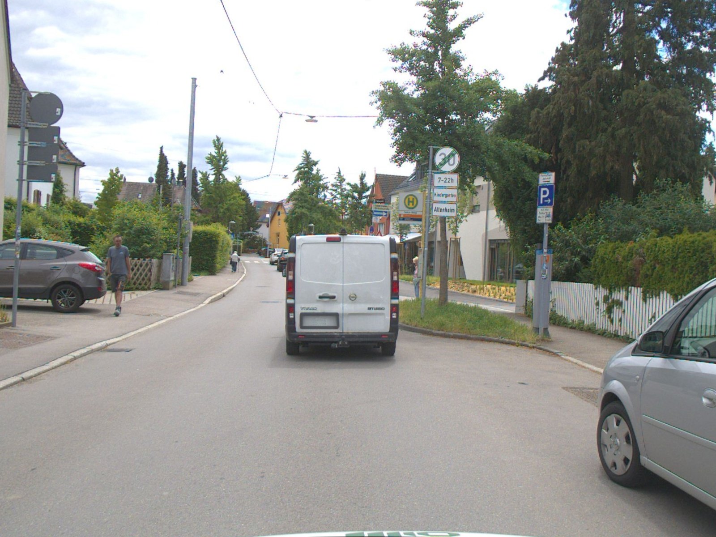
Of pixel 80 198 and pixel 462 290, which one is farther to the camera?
pixel 80 198

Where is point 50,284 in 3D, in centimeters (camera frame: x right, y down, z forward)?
(-751, 38, 1775)

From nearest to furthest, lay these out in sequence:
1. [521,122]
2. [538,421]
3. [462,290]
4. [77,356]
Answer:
1. [538,421]
2. [77,356]
3. [521,122]
4. [462,290]

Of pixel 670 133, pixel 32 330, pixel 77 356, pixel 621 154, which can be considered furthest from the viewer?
pixel 621 154

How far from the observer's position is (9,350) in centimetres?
1102

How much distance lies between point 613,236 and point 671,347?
48.6 ft

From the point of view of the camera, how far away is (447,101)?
1741 centimetres

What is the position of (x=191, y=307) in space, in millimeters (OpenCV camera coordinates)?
(-5236, 1163, 22748)

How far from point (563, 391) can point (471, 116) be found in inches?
390

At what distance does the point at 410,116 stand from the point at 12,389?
11.4 m

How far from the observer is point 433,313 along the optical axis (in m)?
16.8

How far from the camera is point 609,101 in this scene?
2023 cm

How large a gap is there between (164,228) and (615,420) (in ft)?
85.4

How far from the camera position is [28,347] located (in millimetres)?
11525

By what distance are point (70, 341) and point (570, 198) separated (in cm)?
1540

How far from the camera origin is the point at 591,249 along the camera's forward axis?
18.6 metres

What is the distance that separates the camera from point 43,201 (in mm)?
48132

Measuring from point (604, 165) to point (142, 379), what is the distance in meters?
14.8

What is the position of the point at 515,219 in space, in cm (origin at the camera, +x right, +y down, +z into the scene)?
(519, -155, 2376)

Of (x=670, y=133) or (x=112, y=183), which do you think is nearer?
(x=670, y=133)

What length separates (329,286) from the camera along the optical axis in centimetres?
1113

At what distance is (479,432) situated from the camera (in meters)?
6.79

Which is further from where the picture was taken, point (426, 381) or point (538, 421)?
point (426, 381)
